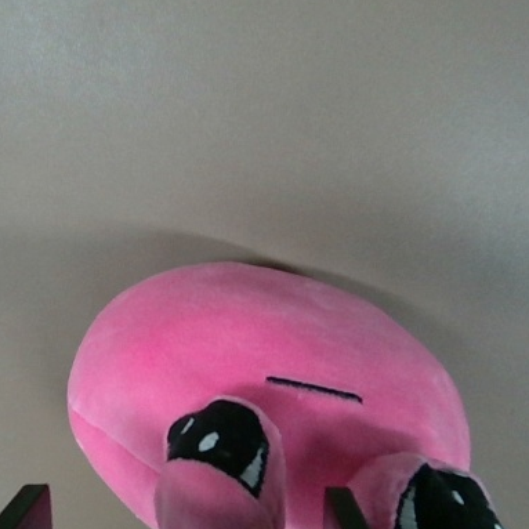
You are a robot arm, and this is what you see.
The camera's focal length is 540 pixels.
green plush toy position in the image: Not in view.
